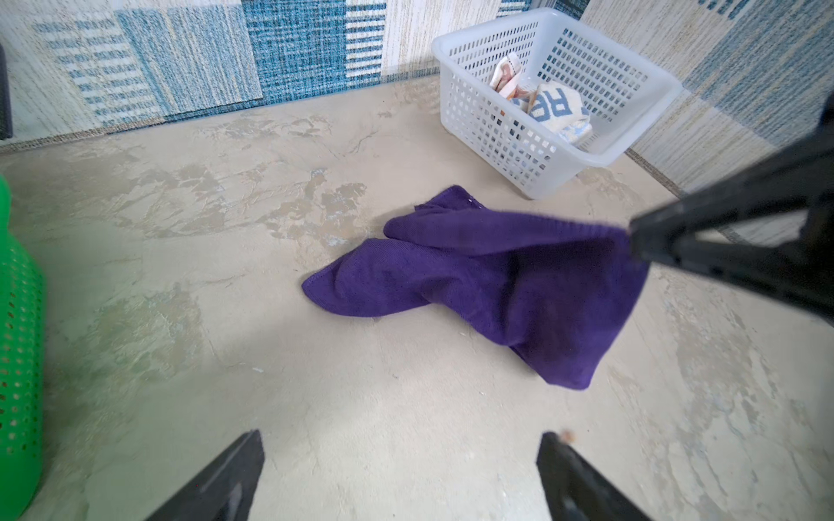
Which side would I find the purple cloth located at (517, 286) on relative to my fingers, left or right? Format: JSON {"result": "right"}
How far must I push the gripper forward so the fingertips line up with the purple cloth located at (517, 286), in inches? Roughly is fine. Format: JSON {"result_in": 7}
